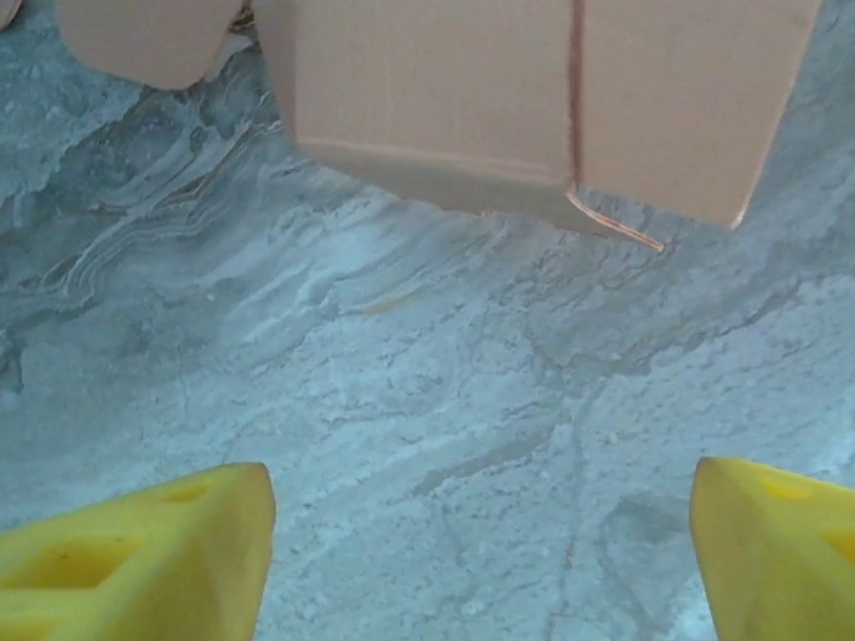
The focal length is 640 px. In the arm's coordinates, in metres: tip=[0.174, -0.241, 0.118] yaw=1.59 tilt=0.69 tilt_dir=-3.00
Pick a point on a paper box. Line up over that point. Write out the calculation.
Paper box: pixel (492, 38)
Spot straight below the gripper: (513, 454)
Offset right in the picture ≈ 0.003 m
Offset up in the picture ≈ 0.081 m
Picture right, in the arm's axes = (cos(yaw), sin(yaw)) = (cos(1.59), sin(1.59)) = (-0.019, 1.000)
Picture up, in the arm's axes = (-sin(yaw), cos(yaw)) = (-1.000, -0.019)
Move = offset right × picture right + offset up × picture up = 0.003 × (-0.019, 1.000) + 0.081 × (-1.000, -0.019) = (-0.081, 0.001) m
Target = tip + move = (0.174, -0.241) + (-0.081, 0.001) = (0.093, -0.240) m
Distance to move = √((-0.081)² + 0.001²) = 0.081 m
Lined up before the move (within 0.02 m)? 0.081 ≥ 0.02, so no
